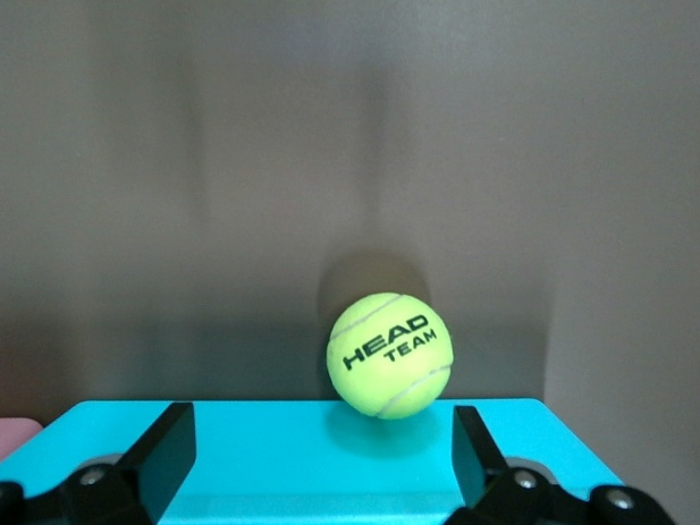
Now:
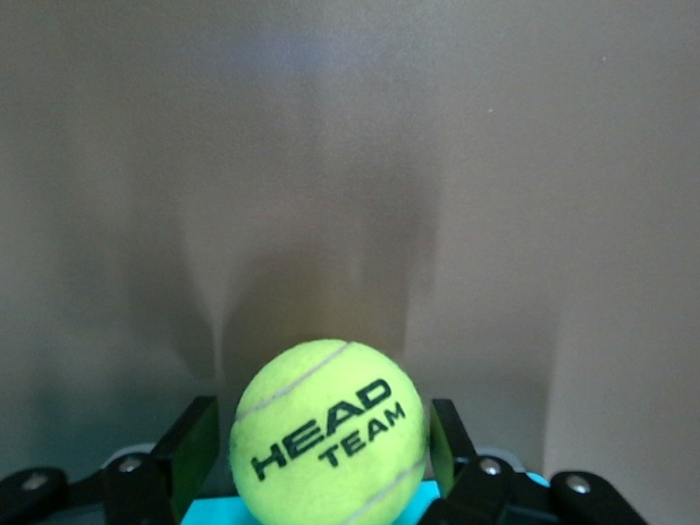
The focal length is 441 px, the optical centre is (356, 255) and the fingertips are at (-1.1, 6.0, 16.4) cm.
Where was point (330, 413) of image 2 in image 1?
[390, 331]
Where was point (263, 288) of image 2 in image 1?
[344, 263]
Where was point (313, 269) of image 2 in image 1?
[376, 249]
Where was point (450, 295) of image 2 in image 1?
[472, 267]
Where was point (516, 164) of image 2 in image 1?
[521, 175]
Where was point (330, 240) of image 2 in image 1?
[388, 230]
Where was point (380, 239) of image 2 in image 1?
[423, 228]
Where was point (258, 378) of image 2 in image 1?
[344, 313]
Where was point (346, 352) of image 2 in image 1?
[400, 299]
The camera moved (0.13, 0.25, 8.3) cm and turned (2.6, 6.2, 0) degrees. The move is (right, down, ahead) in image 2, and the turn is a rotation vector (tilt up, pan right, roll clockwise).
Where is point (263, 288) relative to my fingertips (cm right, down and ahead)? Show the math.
In image 1: (344, 263)
Lens distortion: small
With the camera's turn undone = (344, 263) rotated by (-2.6, -6.2, 0) degrees = (296, 283)
Disparity in x = 296 − 263 = 33 px
Pixels from centre = 296 − 356 = -60 px
Depth = (focal length × move right − pixels from centre × move ahead) / disparity = (441 × 0.13 − (-60) × 8.3) / 33 = (57.33 − (-498)) / 33 = 555.33 / 33 = 16.8 cm
Right of the camera = (x − centre x) × depth / focal length = (263 − 356) × 16.8 / 441 = -3.5 cm
Down from the camera = (y − centre y) × depth / focal length = (288 − 255) × 16.8 / 441 = 1.3 cm
Offset = (right, down, depth) − fingertips = (-3.5, 1.3, 16.8) − (-1.1, 6.0, 16.4) = (-2.4, -4.7, 0.4) cm
Would the fingertips close on that exact spot? no
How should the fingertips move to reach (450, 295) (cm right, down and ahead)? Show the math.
In image 1: (472, 267)
Lens distortion: small
With the camera's turn undone = (472, 267) rotated by (-2.6, -6.2, 0) degrees = (422, 287)
Disparity in x = 422 − 450 = -28 px
Pixels from centre = 422 − 356 = 66 px
Depth = (focal length × move right − pixels from centre × move ahead) / disparity = (441 × 0.13 − 66 × 8.3) / (-28) = (57.33 − 547.8) / (-28) = -490.47 / (-28) = 17.5 cm
Right of the camera = (x − centre x) × depth / focal length = (450 − 356) × 17.5 / 441 = 3.7 cm
Down from the camera = (y − centre y) × depth / focal length = (295 − 255) × 17.5 / 441 = 1.6 cm
Offset = (right, down, depth) − fingertips = (3.7, 1.6, 17.5) − (-1.1, 6.0, 16.4) = (4.8, -4.4, 1.1) cm
Would the fingertips close on that exact spot? no
